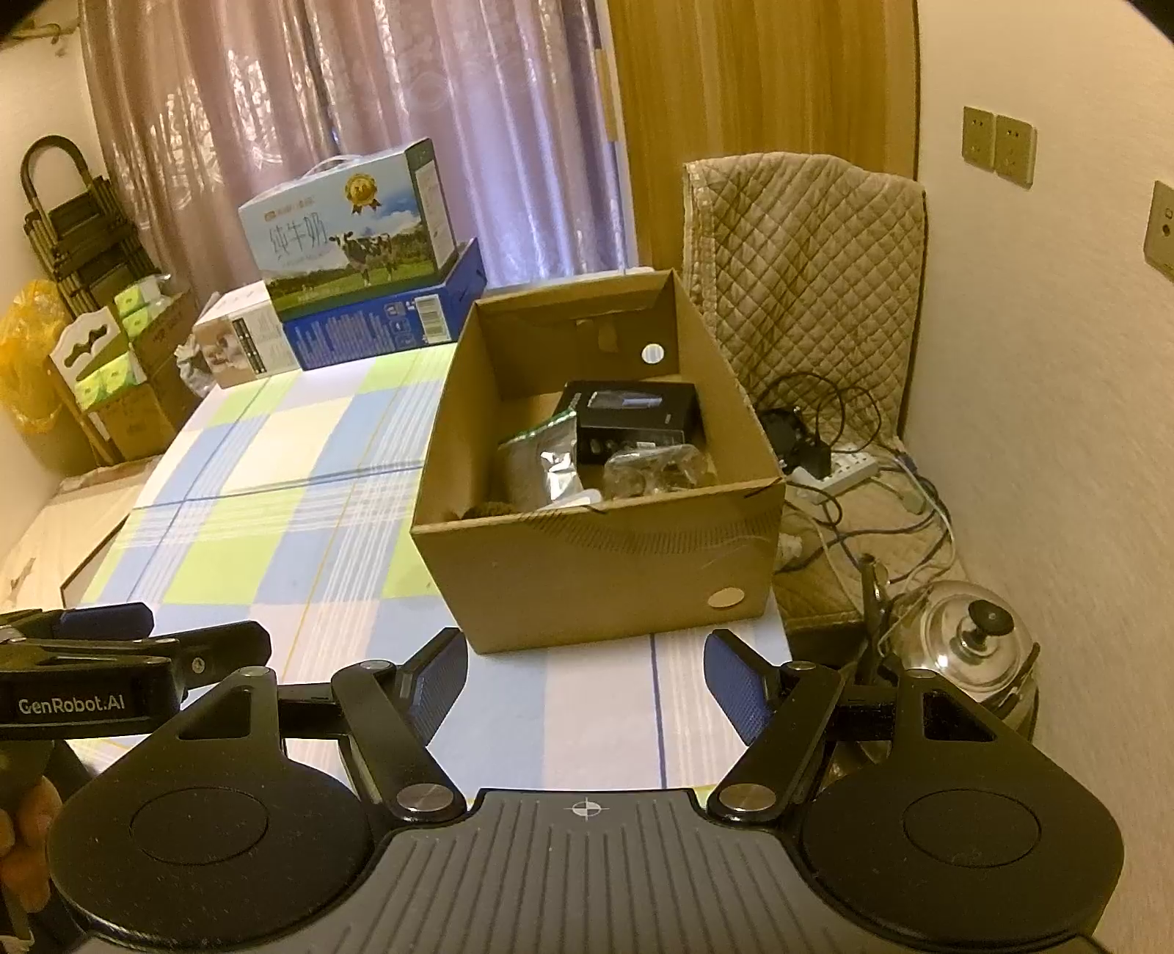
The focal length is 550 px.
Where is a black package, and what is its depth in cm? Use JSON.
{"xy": [621, 415], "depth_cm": 47.7}
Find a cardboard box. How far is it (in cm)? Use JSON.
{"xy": [690, 558], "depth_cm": 31.3}
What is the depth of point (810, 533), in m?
0.80
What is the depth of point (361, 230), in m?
0.61
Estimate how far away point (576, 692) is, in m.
0.35
